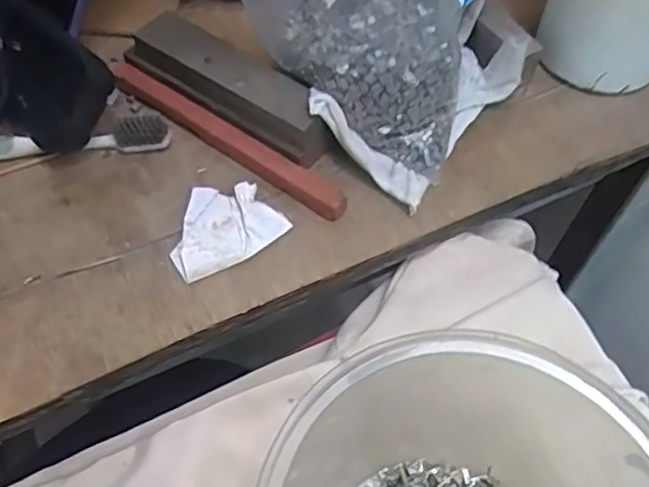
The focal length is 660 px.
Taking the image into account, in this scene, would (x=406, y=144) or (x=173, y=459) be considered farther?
(x=406, y=144)

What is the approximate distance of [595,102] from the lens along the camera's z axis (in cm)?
36.5

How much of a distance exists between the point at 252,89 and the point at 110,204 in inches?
3.45

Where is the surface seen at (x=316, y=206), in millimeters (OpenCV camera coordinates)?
(-4, -18, 310)

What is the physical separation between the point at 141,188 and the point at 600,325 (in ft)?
1.299

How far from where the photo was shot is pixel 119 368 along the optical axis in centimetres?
27.3

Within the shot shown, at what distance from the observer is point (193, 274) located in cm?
29.6

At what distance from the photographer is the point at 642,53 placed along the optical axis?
0.345m

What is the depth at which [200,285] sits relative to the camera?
0.295 m

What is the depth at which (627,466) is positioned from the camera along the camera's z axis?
11.20 inches

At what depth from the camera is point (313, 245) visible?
31.0 centimetres

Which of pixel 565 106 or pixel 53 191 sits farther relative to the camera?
pixel 565 106

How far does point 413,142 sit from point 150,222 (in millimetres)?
132

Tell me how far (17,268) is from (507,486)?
23.3 cm

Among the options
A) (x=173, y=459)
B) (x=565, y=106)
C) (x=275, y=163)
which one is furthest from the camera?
(x=565, y=106)

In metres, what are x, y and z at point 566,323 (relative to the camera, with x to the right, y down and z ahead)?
(0.119, 0.039, 0.323)

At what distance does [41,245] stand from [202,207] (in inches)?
2.95

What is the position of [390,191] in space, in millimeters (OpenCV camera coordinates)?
(32, -25, 317)

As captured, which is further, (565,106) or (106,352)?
(565,106)

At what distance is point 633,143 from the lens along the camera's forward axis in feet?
1.143

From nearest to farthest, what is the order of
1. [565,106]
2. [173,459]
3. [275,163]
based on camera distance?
[173,459] → [275,163] → [565,106]

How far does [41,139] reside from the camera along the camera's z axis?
0.319 m

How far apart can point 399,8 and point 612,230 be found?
19.9 cm
